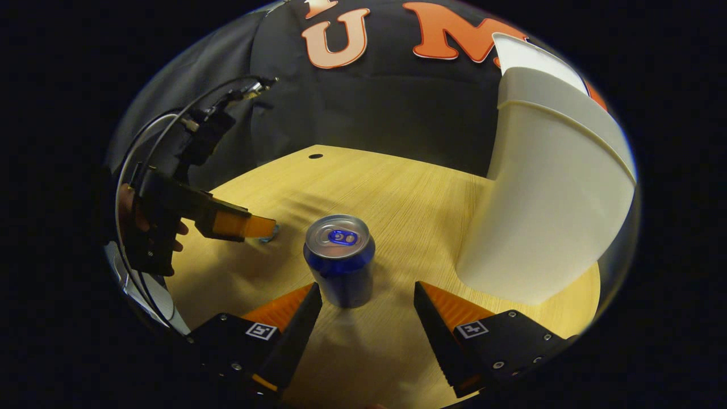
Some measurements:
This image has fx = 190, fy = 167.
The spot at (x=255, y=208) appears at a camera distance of 36.3 centimeters.
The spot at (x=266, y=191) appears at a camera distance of 42.2 centimeters.
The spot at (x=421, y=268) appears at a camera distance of 23.9 centimeters.
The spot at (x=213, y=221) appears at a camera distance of 17.1 centimeters.
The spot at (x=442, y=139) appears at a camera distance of 46.1 centimeters.
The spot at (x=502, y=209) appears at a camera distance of 13.7 centimeters.
